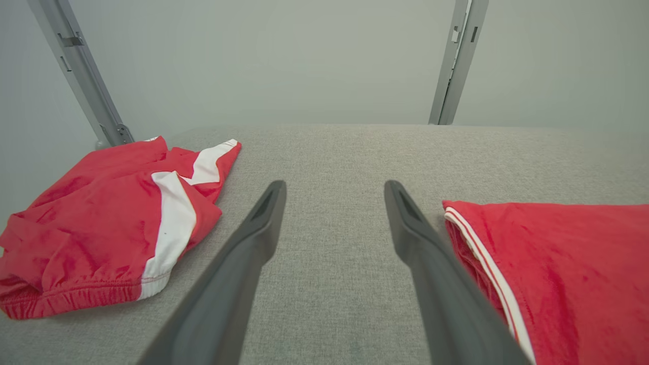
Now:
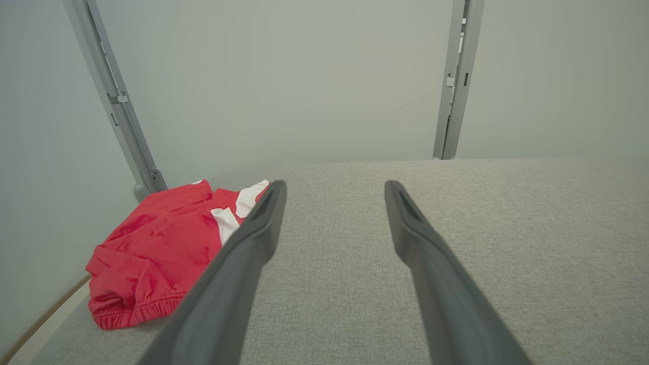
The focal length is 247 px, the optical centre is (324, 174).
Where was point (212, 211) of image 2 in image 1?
[153, 174]
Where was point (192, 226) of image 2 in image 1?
[127, 193]
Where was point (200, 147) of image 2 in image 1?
[170, 101]
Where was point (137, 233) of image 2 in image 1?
[66, 200]
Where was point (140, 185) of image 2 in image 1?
[102, 142]
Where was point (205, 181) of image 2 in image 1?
[160, 138]
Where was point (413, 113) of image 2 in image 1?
[412, 71]
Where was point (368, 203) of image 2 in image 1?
[352, 171]
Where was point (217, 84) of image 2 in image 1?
[186, 25]
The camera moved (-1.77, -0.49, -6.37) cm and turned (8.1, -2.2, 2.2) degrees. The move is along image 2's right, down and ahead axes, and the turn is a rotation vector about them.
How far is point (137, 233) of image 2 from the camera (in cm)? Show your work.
Match in image 1: (66, 200)
Lens distortion: too large to triangulate
Depth by eye ≈ 31.9 cm
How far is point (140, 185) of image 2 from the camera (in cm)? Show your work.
Match in image 1: (102, 142)
Lens distortion: too large to triangulate
Depth by eye ≈ 75.8 cm
